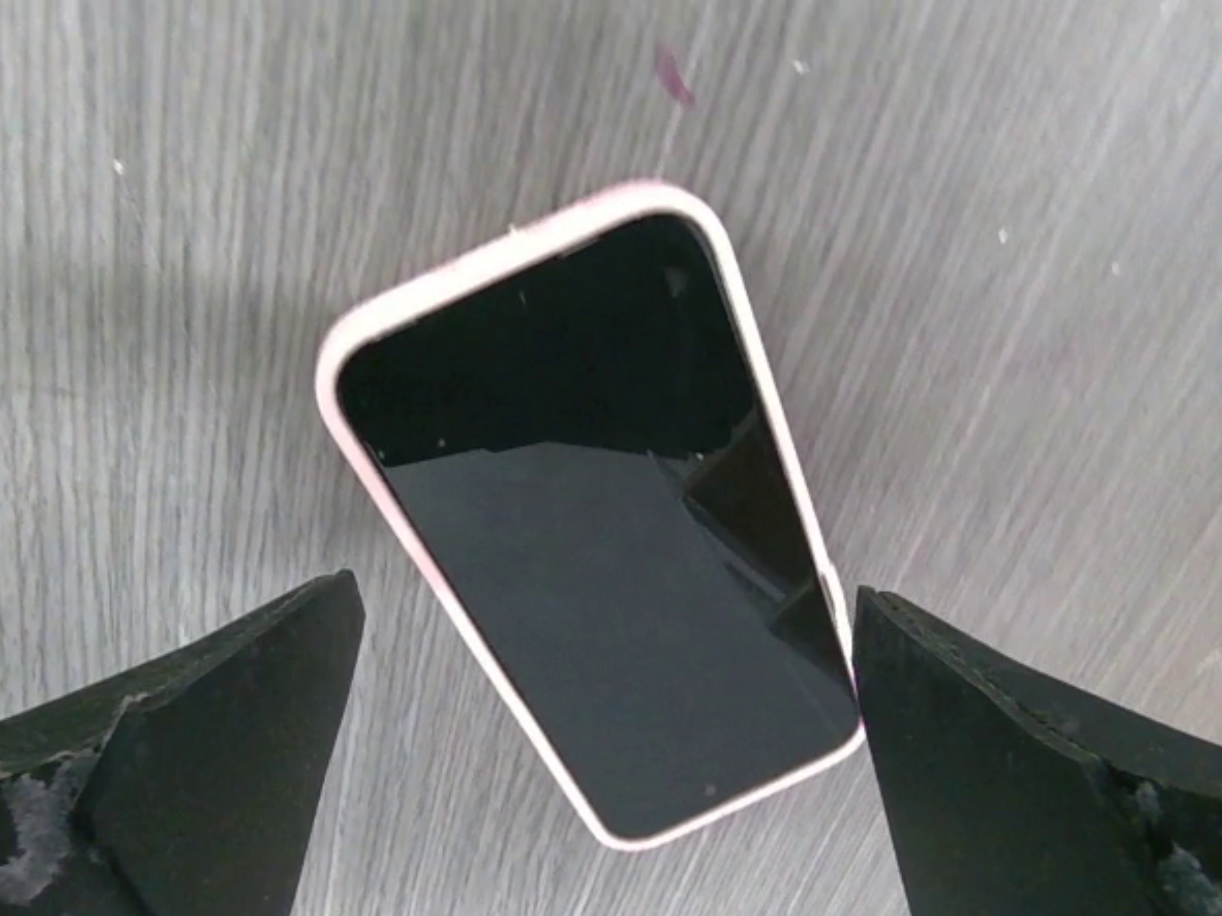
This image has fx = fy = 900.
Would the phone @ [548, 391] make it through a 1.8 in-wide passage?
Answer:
No
